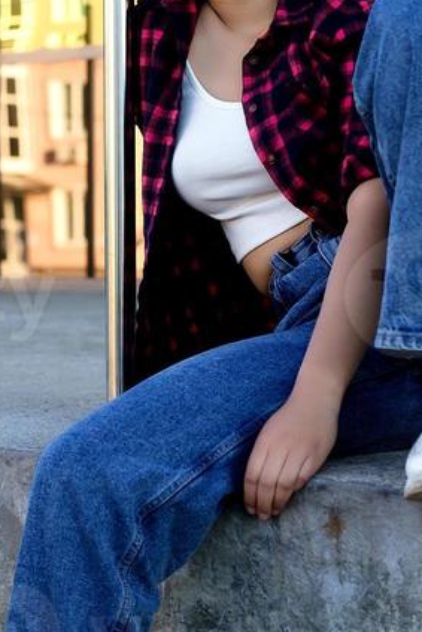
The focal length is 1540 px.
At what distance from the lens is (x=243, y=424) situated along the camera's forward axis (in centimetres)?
180

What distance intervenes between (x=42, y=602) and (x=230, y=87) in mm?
766

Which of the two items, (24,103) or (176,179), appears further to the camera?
(24,103)

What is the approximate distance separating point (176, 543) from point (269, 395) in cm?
21

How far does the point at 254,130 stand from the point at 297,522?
52 centimetres

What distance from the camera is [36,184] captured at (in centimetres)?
598

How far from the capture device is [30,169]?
19.7ft

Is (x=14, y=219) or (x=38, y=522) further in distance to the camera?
(x=14, y=219)

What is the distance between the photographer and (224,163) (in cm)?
203

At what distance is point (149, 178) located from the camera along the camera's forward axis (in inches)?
83.1

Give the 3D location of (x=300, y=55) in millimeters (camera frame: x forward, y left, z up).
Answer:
(1968, -115, 333)

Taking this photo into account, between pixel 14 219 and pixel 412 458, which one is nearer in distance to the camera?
pixel 412 458

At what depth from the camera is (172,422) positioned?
176 centimetres

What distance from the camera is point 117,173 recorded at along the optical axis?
6.82 ft

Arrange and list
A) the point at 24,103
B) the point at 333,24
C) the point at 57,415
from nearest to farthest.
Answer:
the point at 333,24, the point at 57,415, the point at 24,103

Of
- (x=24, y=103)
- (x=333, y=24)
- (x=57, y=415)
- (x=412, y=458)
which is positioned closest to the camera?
(x=412, y=458)

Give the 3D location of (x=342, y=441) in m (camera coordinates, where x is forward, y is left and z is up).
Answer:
(1.91, -0.16, -0.16)

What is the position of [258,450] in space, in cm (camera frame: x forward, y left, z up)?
(176, -5, -15)

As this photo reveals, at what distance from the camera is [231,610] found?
1.86 metres

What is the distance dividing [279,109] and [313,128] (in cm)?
6

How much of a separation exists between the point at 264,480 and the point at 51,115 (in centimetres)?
437

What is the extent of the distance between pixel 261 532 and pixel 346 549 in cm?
11

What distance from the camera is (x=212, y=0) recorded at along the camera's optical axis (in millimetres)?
2131
